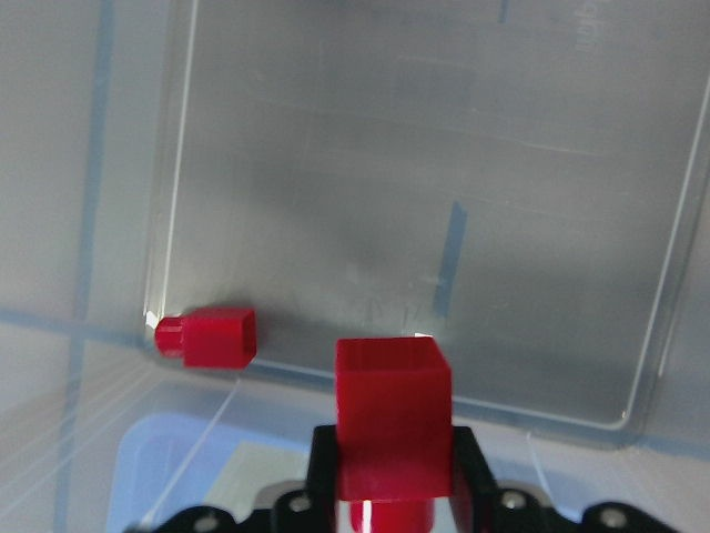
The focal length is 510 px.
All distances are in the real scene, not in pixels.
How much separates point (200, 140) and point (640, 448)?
339 millimetres

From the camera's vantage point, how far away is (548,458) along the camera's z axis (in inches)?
12.20

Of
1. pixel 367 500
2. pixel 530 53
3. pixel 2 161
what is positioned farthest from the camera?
pixel 2 161

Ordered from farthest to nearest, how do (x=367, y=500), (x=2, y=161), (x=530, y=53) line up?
1. (x=2, y=161)
2. (x=530, y=53)
3. (x=367, y=500)

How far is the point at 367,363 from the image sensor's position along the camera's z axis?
14.6cm

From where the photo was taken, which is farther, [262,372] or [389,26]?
[262,372]

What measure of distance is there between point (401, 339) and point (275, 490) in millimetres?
60

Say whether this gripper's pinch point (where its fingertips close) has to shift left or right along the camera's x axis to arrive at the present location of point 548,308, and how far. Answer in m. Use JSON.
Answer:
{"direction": "right", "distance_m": 0.105}

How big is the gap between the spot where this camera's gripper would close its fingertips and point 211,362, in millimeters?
174

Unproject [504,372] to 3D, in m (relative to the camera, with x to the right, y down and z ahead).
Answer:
(0.091, 0.067, 0.324)

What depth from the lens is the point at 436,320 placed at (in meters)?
0.322

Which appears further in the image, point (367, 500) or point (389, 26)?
point (389, 26)

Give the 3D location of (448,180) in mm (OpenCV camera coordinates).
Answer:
(54, -52, 311)

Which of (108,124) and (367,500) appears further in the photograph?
(108,124)

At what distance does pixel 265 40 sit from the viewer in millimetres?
307

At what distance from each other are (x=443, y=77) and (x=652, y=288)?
0.179 m

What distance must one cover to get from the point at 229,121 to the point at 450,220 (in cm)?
14.9

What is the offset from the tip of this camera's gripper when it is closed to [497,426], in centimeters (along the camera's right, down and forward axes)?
(7.6, 4.5, 16.8)

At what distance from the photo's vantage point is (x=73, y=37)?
1.035 ft

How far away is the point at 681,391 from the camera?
316 mm

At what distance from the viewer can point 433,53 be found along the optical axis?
11.88 inches

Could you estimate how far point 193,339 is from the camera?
0.301 m

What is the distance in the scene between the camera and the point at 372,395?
0.141 metres

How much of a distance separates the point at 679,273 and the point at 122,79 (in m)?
0.360

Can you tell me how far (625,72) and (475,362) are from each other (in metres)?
0.193

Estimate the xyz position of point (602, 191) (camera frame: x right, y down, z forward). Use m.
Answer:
(0.145, -0.044, 0.305)

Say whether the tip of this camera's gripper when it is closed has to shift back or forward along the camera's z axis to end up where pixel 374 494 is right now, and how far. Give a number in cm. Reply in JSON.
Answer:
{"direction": "back", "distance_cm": 2.0}
